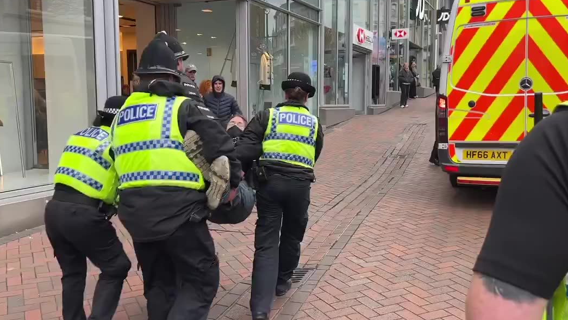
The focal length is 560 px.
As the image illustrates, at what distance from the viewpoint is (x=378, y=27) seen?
22479 mm

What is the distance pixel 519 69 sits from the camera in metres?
6.78

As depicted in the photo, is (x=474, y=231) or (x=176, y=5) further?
(x=176, y=5)

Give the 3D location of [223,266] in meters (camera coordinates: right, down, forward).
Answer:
(-0.58, 1.01, 5.25)

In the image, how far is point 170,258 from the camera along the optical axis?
3.14 m

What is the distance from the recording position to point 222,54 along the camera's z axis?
12644 mm

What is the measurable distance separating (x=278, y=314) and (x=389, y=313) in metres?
0.83

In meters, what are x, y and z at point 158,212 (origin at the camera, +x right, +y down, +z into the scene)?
(-0.65, 0.27, 2.86)

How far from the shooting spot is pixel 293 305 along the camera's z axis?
4360 millimetres

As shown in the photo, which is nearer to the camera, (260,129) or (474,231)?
(260,129)

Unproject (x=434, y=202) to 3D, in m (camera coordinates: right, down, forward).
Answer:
(2.13, 0.60, 7.91)

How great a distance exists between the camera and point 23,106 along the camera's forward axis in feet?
26.1

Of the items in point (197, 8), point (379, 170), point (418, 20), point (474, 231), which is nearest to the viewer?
point (474, 231)

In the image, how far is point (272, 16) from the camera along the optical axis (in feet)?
43.8

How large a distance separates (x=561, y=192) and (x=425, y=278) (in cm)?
400

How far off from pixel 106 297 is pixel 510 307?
2.81 m

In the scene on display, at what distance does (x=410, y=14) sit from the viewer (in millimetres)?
28038

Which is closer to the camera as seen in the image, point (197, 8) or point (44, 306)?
point (44, 306)

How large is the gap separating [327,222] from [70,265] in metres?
3.91

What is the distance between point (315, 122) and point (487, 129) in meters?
3.49

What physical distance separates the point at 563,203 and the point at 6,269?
5.14 metres

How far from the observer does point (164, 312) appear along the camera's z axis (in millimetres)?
3217

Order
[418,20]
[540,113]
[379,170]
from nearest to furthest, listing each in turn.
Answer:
1. [540,113]
2. [379,170]
3. [418,20]
